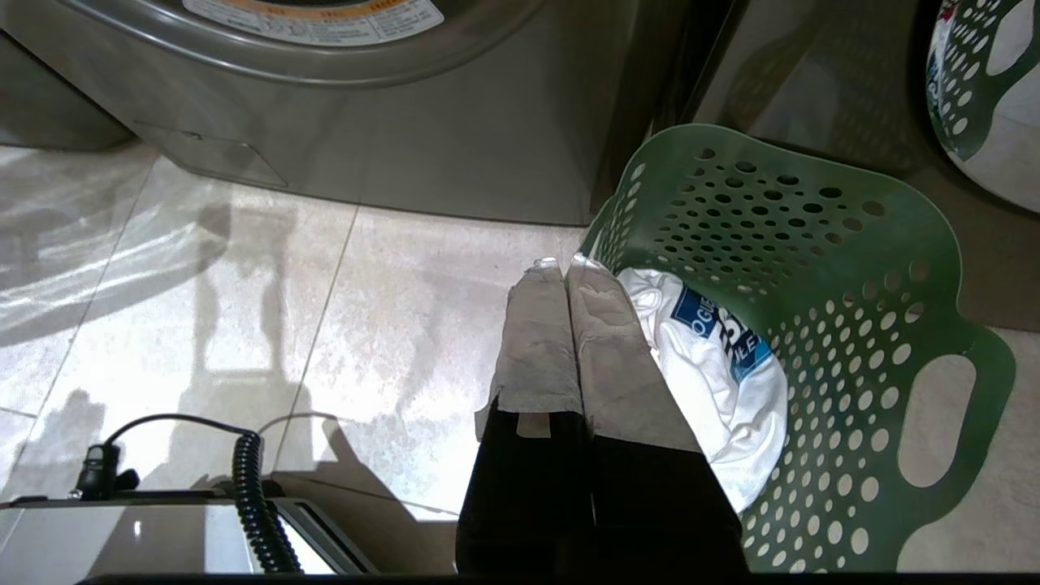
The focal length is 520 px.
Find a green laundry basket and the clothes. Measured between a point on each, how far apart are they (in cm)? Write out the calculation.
Green laundry basket: pixel (853, 325), depth ≈ 52.5 cm
Clothes: pixel (724, 366), depth ≈ 56.4 cm
Gap in the image plane ≈ 12.6 cm
Depth gap = 56.4 − 52.5 = 3.9 cm
Distance = √(gap in the image plane² + depth gap²) = √(12.6² + 3.9²) = 13.2 cm
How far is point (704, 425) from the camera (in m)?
0.537
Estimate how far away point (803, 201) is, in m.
0.485
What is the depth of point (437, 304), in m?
0.745
